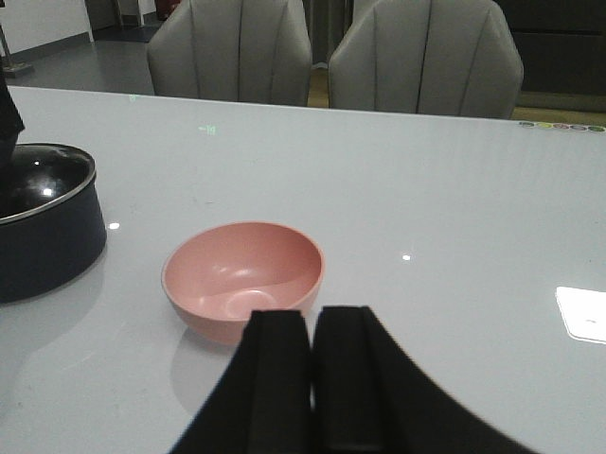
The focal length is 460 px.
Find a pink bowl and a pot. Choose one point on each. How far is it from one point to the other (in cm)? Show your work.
Pink bowl: pixel (234, 270), depth ≈ 44.2 cm
Pot: pixel (53, 235), depth ≈ 41.2 cm
Gap in the image plane ≈ 15.7 cm
Depth gap = 44.2 - 41.2 = 3.0 cm
Distance = √(gap in the image plane² + depth gap²) = √(15.7² + 3.0²) = 16.0 cm
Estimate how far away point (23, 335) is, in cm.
40.0
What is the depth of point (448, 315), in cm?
41.8
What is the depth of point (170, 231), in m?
0.536
